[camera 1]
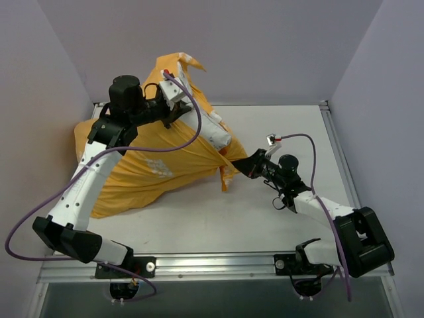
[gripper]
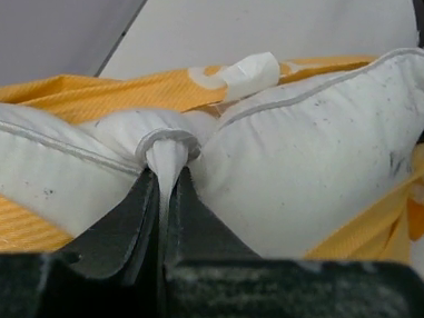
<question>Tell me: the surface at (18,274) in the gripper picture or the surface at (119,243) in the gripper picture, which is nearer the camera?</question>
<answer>The surface at (18,274) in the gripper picture.</answer>
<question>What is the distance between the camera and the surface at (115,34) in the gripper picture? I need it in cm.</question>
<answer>70.1 centimetres.</answer>
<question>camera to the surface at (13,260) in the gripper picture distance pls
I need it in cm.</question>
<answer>3.3 centimetres.</answer>
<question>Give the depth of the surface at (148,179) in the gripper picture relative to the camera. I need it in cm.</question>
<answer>12.7 centimetres.</answer>
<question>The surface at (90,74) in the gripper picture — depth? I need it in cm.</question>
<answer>69.0 centimetres.</answer>
